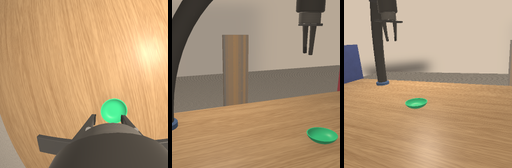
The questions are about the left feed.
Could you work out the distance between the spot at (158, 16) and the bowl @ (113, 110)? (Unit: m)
About 0.413 m apart.
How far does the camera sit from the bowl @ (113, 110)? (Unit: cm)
It's 43.6 cm away.
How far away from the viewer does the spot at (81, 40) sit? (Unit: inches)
That's 17.0 in.
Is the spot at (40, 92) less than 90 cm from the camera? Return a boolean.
True
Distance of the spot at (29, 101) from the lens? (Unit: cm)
It's roughly 50.2 cm from the lens.
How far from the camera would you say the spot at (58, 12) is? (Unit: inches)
That's 17.2 in.
